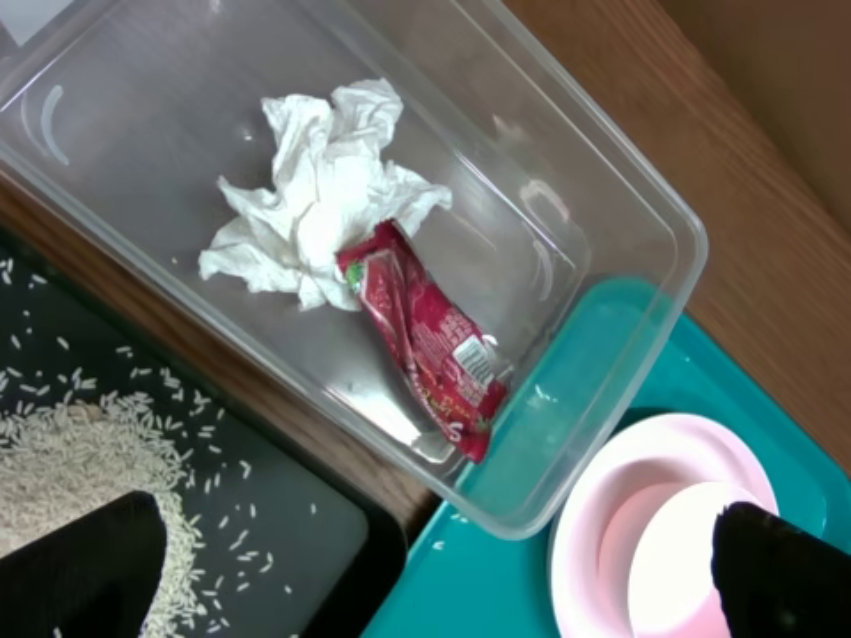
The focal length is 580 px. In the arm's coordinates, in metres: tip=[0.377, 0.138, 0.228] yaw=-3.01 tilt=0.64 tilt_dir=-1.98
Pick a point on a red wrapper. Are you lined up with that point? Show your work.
Red wrapper: at (433, 339)
Where the gripper would land if it went straight down: (283, 415)
Error right in the image ≈ 0.073 m
Error up in the image ≈ 0.042 m
Image right, in the arm's axes = (cos(yaw), sin(yaw)) = (cos(-3.01), sin(-3.01)) = (-0.991, -0.131)
Image up, in the arm's axes = (-sin(yaw), cos(yaw)) = (0.131, -0.991)
Move = error right × image right + error up × image up = 0.073 × (-0.991, -0.131) + 0.042 × (0.131, -0.991) = (-0.067, -0.051) m
Target = tip + move = (0.377, 0.138) + (-0.067, -0.051) = (0.310, 0.087) m
Distance to move = √((-0.067)² + (-0.051)²) = 0.084 m
Lined up (within 0.02 m)? 0.084 ≥ 0.02, so no
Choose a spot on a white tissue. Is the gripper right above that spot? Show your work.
White tissue: at (339, 194)
Where the gripper would land if it went straight down: (283, 415)
Error right in the image ≈ 0.017 m
Error up in the image ≈ 0.110 m
Image right, in the arm's axes = (cos(yaw), sin(yaw)) = (cos(-3.01), sin(-3.01)) = (-0.991, -0.131)
Image up, in the arm's axes = (-sin(yaw), cos(yaw)) = (0.131, -0.991)
Move = error right × image right + error up × image up = 0.017 × (-0.991, -0.131) + 0.110 × (0.131, -0.991) = (-0.002, -0.111) m
Target = tip + move = (0.377, 0.138) + (-0.002, -0.111) = (0.375, 0.027) m
Distance to move = √((-0.002)² + (-0.111)²) = 0.111 m
Lined up (within 0.02 m)? 0.111 ≥ 0.02, so no
